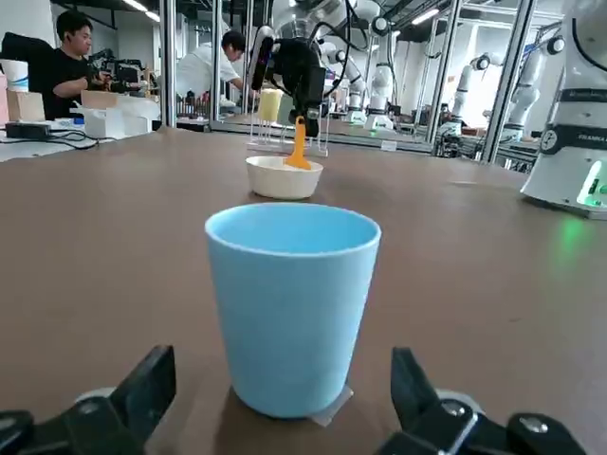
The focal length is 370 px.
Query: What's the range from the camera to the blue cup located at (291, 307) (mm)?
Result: approximately 135 millimeters
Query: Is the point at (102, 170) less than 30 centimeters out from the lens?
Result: nope
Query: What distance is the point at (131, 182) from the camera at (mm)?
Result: approximately 546 millimeters
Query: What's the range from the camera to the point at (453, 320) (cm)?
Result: approximately 26.5 centimeters
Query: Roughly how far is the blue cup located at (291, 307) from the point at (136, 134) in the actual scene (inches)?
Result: approximately 45.2 inches
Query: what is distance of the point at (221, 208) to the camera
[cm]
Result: approximately 46.6 centimeters
